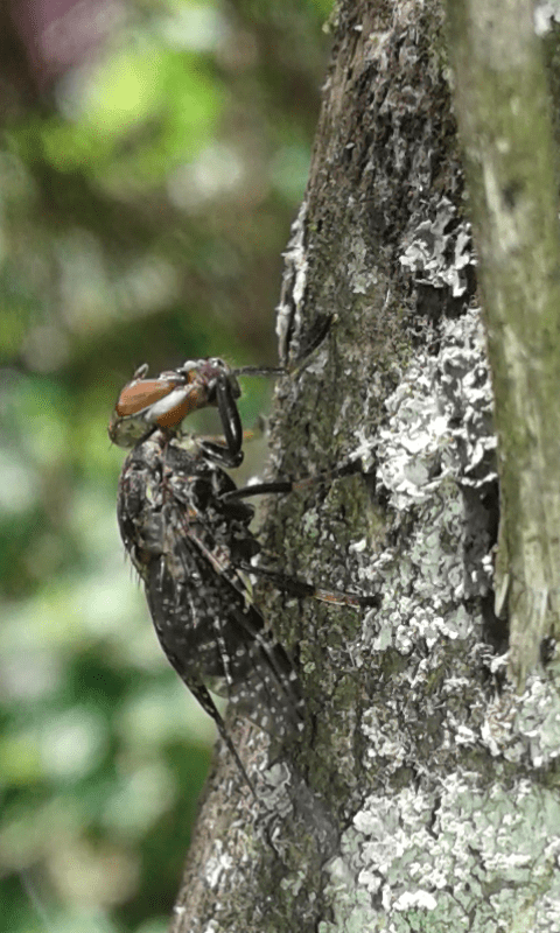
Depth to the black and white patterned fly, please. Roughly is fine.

0.04 m.

